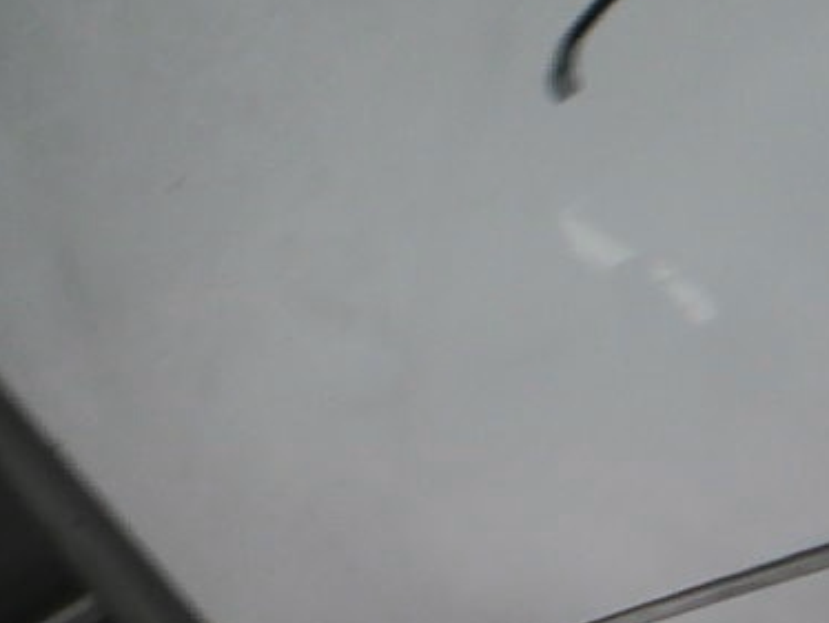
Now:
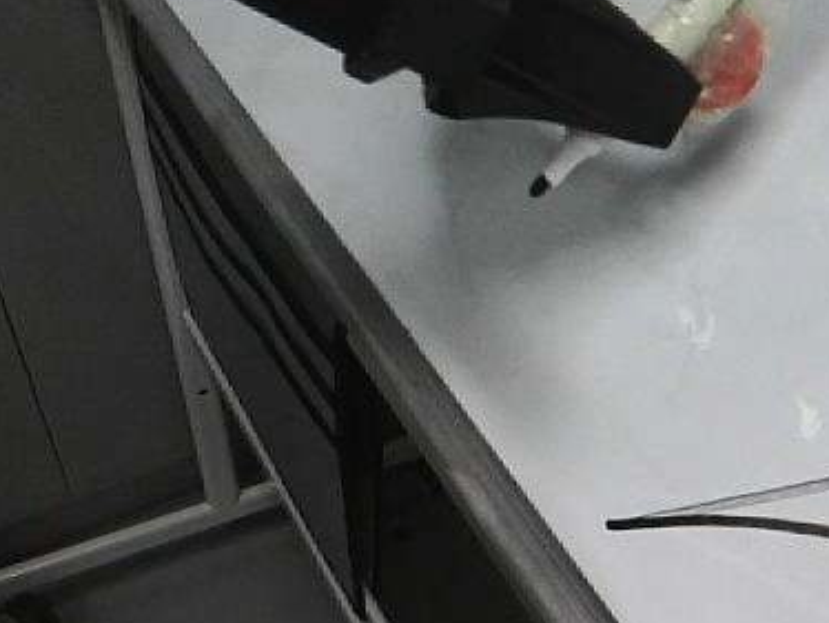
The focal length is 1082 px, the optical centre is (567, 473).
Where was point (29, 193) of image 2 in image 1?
out of view
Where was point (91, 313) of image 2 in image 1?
out of view
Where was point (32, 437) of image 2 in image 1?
out of view
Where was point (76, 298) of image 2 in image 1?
out of view
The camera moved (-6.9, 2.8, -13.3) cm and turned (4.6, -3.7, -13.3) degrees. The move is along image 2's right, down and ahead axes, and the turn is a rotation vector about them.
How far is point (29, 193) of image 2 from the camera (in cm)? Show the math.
Same point in image 1: out of view, so can't triangulate
Depth by eye ≈ 91.8 cm
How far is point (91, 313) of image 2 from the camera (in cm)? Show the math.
Same point in image 1: out of view, so can't triangulate
Depth by eye ≈ 104.1 cm
